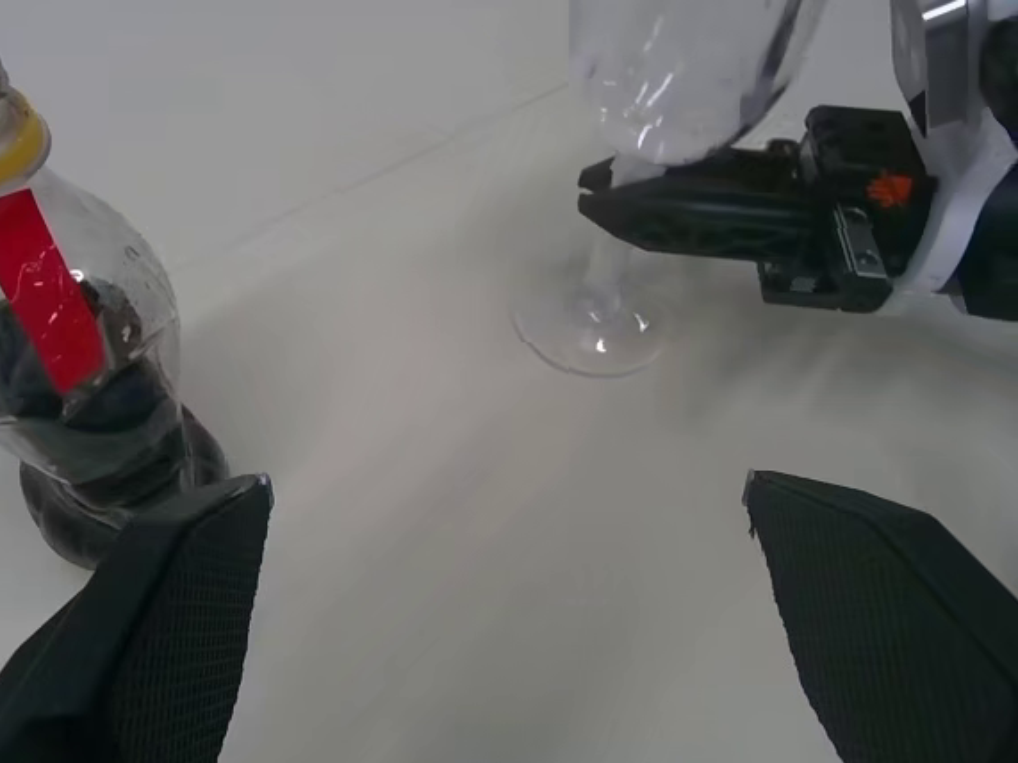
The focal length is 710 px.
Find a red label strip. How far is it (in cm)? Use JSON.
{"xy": [16, 241], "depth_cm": 12.4}
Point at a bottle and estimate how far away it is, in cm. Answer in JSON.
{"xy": [678, 75], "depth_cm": 19.0}
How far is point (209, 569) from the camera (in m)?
0.078
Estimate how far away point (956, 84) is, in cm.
18.2
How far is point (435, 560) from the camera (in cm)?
23.3
